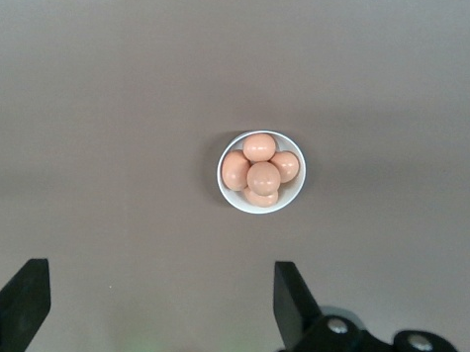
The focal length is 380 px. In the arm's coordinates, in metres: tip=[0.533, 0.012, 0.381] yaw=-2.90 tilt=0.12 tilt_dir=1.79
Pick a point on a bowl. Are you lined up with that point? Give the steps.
Bowl: at (288, 192)
Spot straight below the gripper: (180, 108)
Error right in the picture ≈ 0.146 m
Error up in the picture ≈ -0.112 m
Picture right, in the arm's axes = (cos(yaw), sin(yaw)) = (cos(-2.90), sin(-2.90)) = (-0.971, -0.239)
Picture up, in the arm's axes = (-sin(yaw), cos(yaw)) = (0.239, -0.971)
Move = error right · picture right + error up · picture up = 0.146 · (-0.971, -0.239) + (-0.112) · (0.239, -0.971) = (-0.169, 0.074) m
Goal = tip + move = (0.533, 0.012) + (-0.169, 0.074) = (0.364, 0.086) m
Distance to move = √((-0.169)² + 0.074²) = 0.184 m
Lined up (within 0.02 m)? 0.184 ≥ 0.02, so no
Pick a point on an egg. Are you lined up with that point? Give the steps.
Egg: at (259, 145)
Spot straight below the gripper: (180, 108)
Error right in the picture ≈ 0.103 m
Error up in the picture ≈ -0.042 m
Picture right, in the arm's axes = (cos(yaw), sin(yaw)) = (cos(-2.90), sin(-2.90)) = (-0.971, -0.239)
Picture up, in the arm's axes = (-sin(yaw), cos(yaw)) = (0.239, -0.971)
Move = error right · picture right + error up · picture up = 0.103 · (-0.971, -0.239) + (-0.042) · (0.239, -0.971) = (-0.110, 0.016) m
Goal = tip + move = (0.533, 0.012) + (-0.110, 0.016) = (0.423, 0.028) m
Distance to move = √((-0.110)² + 0.016²) = 0.111 m
Lined up (within 0.02 m)? 0.111 ≥ 0.02, so no
